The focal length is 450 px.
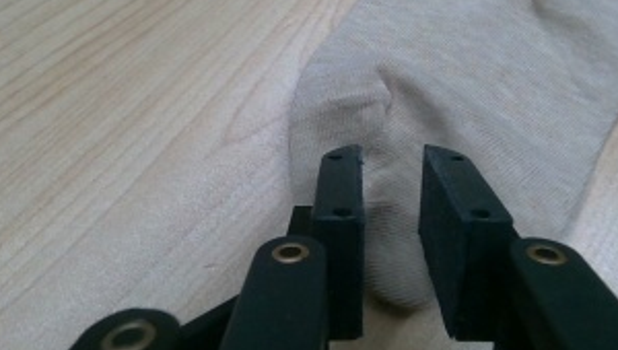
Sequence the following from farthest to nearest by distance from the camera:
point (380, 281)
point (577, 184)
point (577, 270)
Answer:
point (577, 184) → point (380, 281) → point (577, 270)

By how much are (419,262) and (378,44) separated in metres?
0.069

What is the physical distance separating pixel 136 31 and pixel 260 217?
7.4cm

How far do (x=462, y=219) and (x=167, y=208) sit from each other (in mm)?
80

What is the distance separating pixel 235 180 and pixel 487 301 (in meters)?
0.073

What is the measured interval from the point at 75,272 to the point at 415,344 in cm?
8.5

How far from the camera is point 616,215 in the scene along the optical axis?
0.370ft

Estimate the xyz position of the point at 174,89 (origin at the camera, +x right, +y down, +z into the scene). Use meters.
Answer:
(-0.039, -0.025, 0.135)

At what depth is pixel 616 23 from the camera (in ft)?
0.417

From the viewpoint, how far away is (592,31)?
0.126 m

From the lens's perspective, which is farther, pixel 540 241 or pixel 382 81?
pixel 382 81

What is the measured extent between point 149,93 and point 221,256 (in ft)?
0.178

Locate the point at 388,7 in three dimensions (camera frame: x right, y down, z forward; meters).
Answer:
(0.025, -0.053, 0.137)

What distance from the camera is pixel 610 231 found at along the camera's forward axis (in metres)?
0.111

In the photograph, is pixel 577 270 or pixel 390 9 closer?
pixel 577 270

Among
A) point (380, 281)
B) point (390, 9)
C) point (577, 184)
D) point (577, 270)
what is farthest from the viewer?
point (390, 9)

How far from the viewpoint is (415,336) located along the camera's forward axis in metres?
0.105

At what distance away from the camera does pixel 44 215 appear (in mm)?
122

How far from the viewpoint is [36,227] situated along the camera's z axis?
0.121 m

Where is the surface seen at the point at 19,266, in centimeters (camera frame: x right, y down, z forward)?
(-7.1, 2.3, 11.8)

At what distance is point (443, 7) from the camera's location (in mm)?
135

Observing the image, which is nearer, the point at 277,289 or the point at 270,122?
the point at 277,289

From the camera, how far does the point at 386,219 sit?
97 millimetres
